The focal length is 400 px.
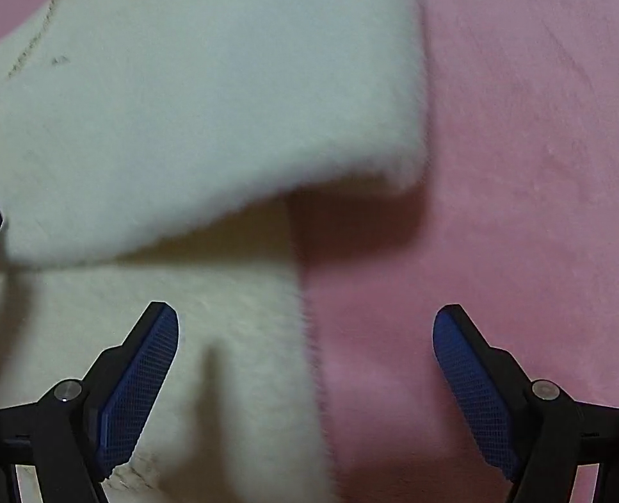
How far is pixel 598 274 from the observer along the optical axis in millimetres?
115

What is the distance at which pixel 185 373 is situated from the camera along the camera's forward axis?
135 millimetres

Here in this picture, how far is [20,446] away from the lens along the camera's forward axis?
56 millimetres

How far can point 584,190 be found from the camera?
0.125 meters

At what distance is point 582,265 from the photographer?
4.63 inches

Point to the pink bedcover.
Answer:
(576, 90)

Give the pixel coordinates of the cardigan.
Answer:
[193, 90]
